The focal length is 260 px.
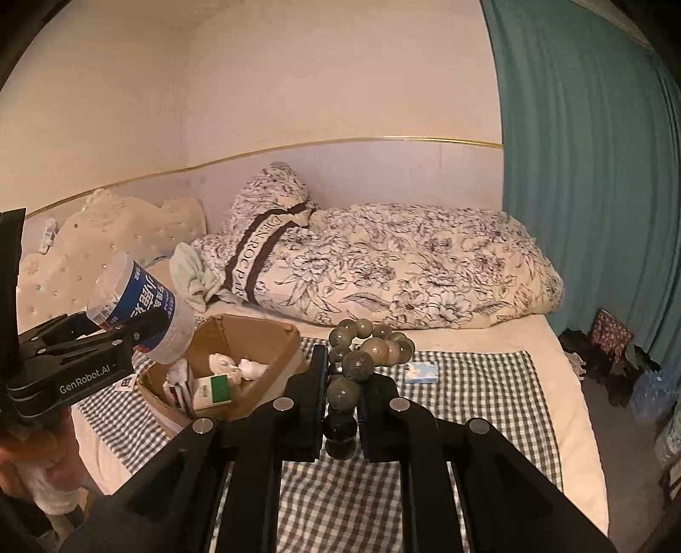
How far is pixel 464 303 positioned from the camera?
0.654 m

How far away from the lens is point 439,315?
666 mm

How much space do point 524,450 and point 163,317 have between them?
0.544 metres

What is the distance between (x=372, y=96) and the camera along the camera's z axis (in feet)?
3.604

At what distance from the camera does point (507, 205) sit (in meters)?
1.118

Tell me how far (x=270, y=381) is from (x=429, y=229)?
2.368ft

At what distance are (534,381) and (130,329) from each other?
0.658m

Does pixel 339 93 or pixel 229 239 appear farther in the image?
pixel 339 93

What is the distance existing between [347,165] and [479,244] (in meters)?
0.853

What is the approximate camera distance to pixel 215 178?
63.36 inches

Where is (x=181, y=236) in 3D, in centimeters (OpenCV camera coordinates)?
(-109.4, -33.9, 155.1)

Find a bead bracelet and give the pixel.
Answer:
(366, 353)

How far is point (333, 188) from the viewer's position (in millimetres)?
1378

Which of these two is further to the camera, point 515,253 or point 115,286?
point 515,253

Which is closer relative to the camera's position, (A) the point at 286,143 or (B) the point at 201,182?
(A) the point at 286,143

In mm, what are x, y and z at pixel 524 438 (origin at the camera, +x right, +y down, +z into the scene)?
(335, 277, 328)

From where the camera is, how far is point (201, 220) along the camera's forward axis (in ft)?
5.670

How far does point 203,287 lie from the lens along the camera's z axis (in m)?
0.878
